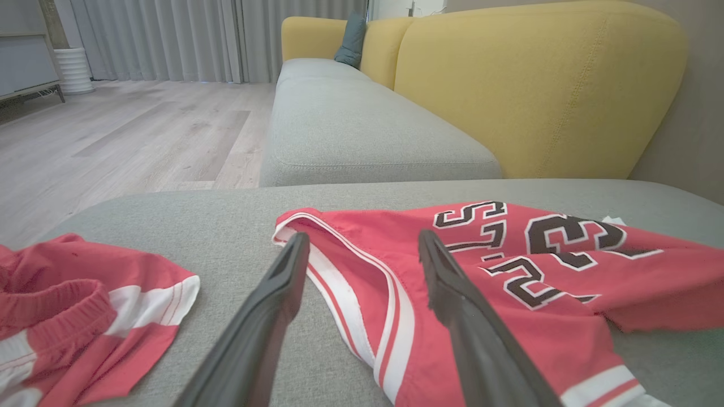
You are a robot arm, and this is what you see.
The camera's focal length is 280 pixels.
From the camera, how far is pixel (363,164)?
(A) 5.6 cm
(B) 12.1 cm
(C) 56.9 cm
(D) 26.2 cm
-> C
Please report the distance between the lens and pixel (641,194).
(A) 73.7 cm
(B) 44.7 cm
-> B
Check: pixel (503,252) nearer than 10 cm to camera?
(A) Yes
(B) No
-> B
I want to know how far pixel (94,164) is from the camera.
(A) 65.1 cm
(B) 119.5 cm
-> B
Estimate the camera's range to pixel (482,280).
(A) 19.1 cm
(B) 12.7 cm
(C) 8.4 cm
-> A
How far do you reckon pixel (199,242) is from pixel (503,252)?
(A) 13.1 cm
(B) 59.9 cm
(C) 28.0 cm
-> C
